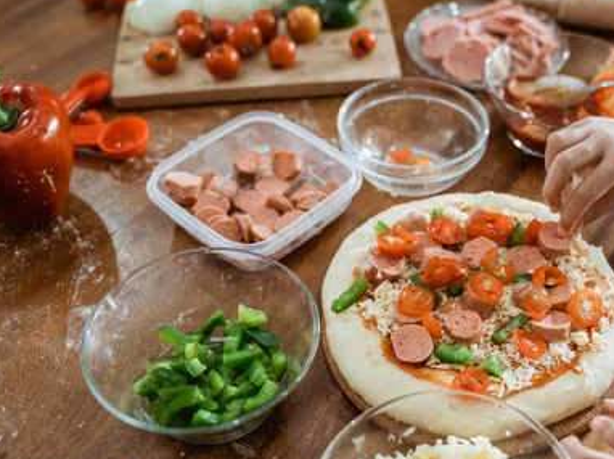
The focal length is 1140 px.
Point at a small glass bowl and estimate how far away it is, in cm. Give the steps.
Location: (187, 312)
Opposite edges: (81, 361), (311, 294)
Size in the image = sqrt((311 - 81)^2 + (361 - 294)^2) = 240 px
Actual size: about 18.6 cm
Depth = focal length * actual size / size in the image = 1140 * 18.6 / 240 = 88.3 cm
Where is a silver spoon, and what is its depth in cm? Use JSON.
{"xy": [584, 90], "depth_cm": 106.1}
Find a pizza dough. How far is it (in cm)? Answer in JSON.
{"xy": [399, 382], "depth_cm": 84.0}
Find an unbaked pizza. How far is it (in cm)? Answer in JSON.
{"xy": [474, 305], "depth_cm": 88.3}
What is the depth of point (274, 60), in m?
1.11
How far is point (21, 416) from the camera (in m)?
0.84
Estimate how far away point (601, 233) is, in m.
0.99
